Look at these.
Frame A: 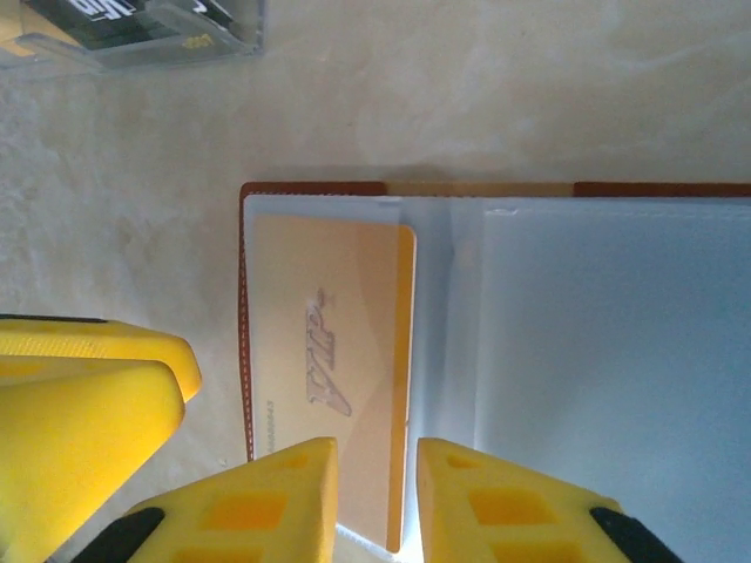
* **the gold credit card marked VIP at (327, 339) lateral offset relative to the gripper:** 1.3 cm to the left
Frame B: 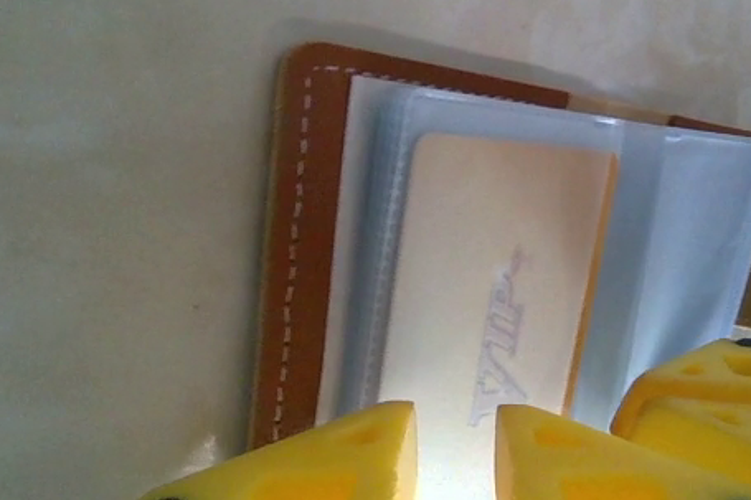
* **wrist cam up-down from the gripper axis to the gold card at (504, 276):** 0.9 cm up
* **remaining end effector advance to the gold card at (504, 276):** 2.8 cm
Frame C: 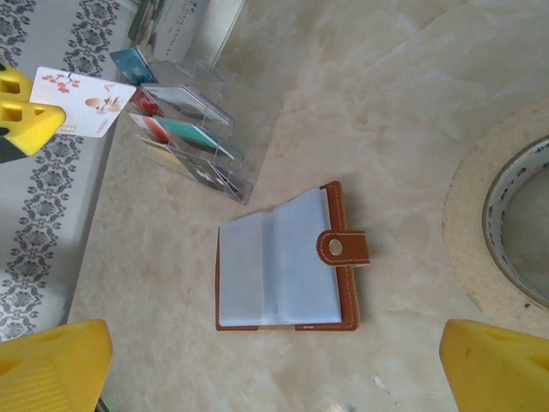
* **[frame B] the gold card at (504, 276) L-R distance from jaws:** 0.8 cm to the right
